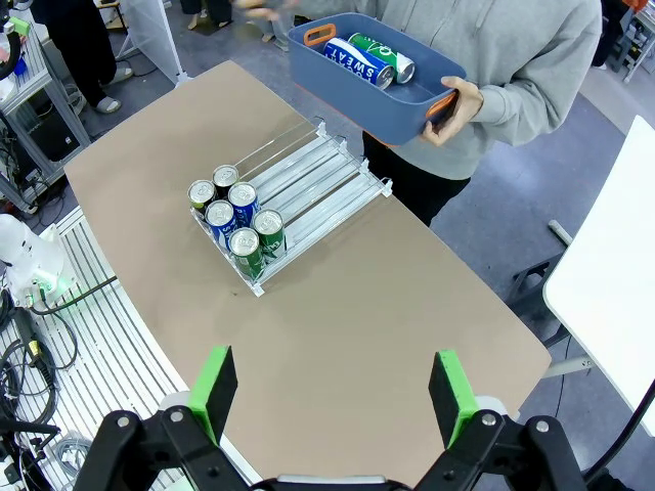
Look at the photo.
breadth of the green can at (244,240) ... 0.048 m
the green can at (244,240) to the blue-and-white can at (242,194) straight line ... 0.091 m
the green can at (244,240) camera distance ... 0.607 m
